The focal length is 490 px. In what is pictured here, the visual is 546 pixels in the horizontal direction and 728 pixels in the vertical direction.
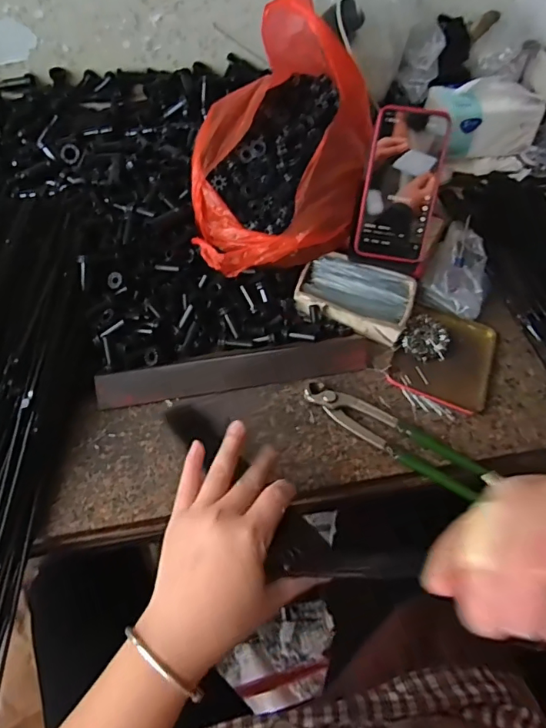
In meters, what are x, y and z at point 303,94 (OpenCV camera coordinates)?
(0.038, -0.348, 0.590)

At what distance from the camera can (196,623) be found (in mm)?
314

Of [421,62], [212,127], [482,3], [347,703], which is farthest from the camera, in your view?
[482,3]

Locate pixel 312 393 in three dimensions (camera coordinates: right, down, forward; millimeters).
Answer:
(39, 26, 517)

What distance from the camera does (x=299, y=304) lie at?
0.56 m

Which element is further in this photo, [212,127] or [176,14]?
[176,14]

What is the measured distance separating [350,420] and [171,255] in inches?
10.45

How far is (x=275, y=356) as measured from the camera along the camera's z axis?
1.763ft

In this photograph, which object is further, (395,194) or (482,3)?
(482,3)

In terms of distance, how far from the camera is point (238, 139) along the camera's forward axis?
1.778 ft

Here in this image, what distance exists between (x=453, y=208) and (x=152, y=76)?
0.50 m

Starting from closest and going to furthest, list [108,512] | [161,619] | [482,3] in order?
[161,619], [108,512], [482,3]

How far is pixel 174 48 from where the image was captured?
69.9 cm

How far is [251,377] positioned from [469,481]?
0.23 m

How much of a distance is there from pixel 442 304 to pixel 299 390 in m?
0.21

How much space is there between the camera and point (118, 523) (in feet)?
1.49

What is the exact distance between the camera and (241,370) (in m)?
0.53

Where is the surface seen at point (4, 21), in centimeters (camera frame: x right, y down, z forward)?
(-38.1, -48.8, 61.3)

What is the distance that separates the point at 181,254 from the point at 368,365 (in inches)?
9.71

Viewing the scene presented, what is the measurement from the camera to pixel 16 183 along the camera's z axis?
0.60 meters

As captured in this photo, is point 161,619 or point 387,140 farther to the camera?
point 387,140

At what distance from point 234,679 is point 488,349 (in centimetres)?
89.2

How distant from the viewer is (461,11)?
0.77 m
